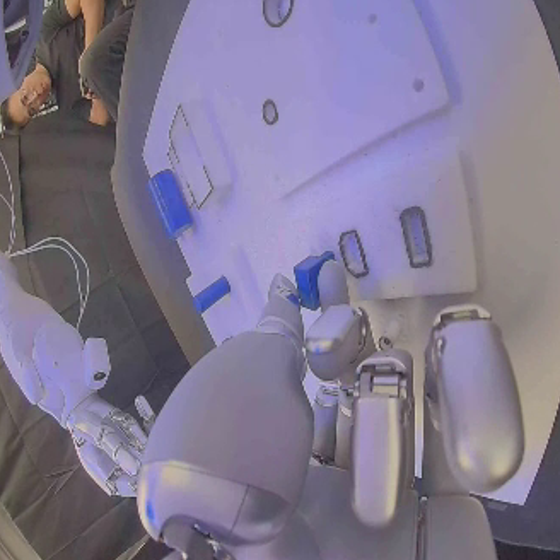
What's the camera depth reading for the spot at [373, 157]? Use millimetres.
104
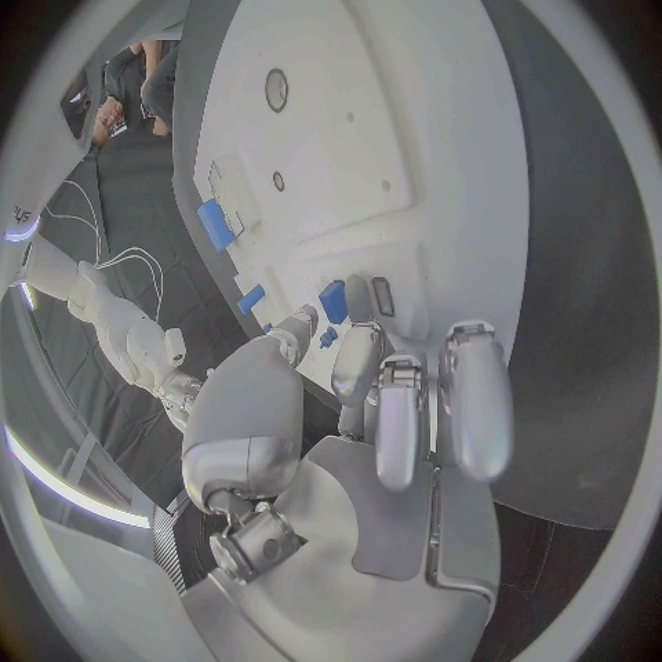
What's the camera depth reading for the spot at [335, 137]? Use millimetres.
72
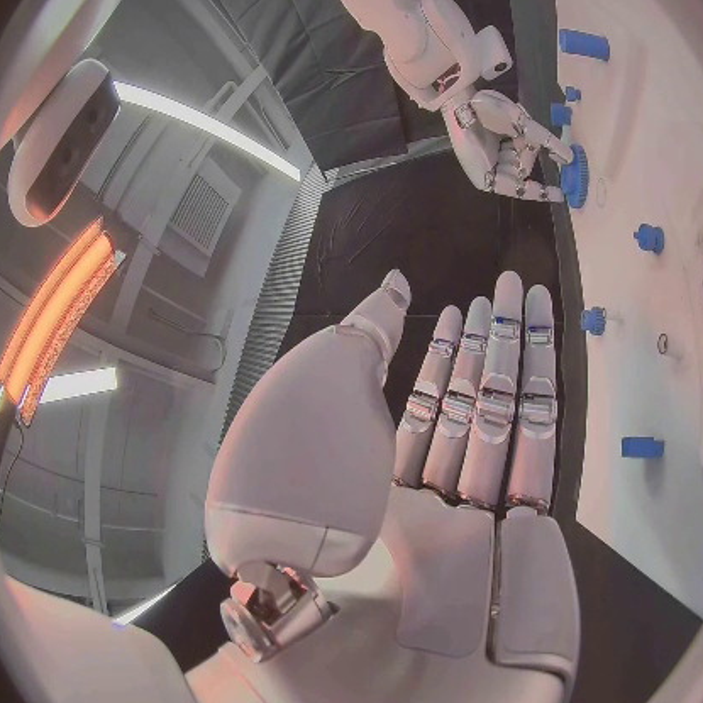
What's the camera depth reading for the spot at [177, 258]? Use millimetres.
1423
